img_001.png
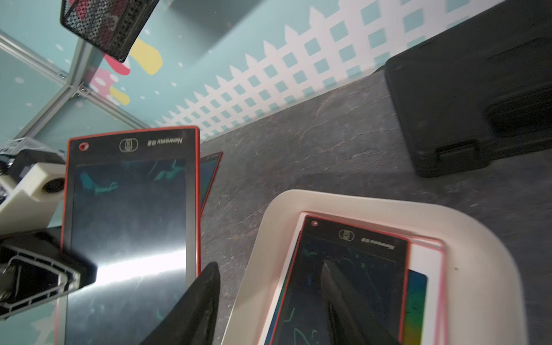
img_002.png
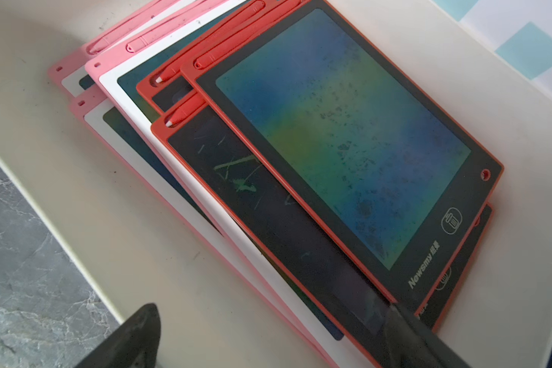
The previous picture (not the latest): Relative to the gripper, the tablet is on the left.
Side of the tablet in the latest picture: right.
